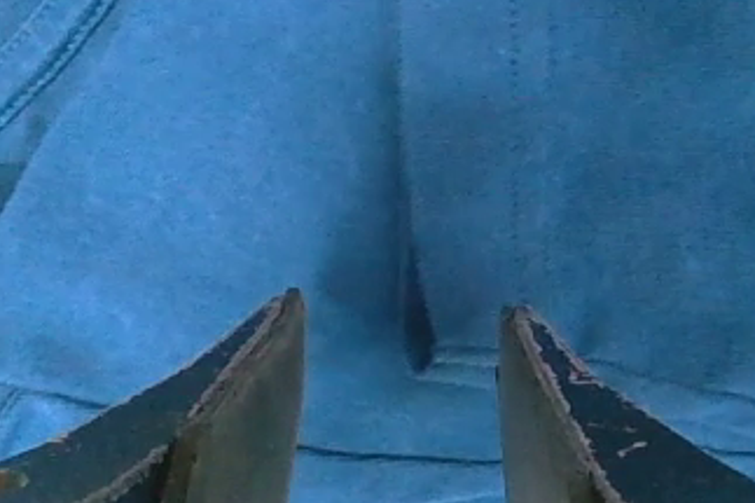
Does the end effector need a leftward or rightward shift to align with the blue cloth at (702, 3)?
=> right
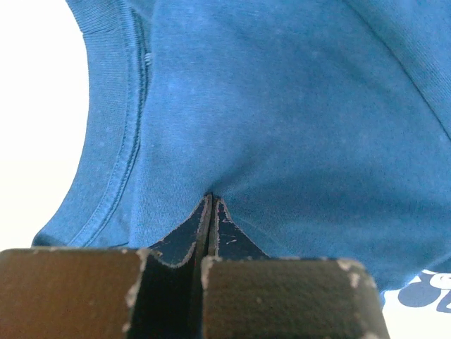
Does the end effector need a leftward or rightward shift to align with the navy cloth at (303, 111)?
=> right
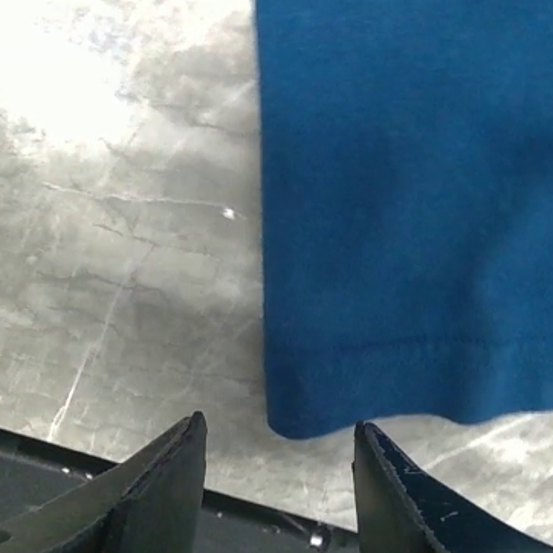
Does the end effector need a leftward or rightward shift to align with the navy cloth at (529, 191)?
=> right
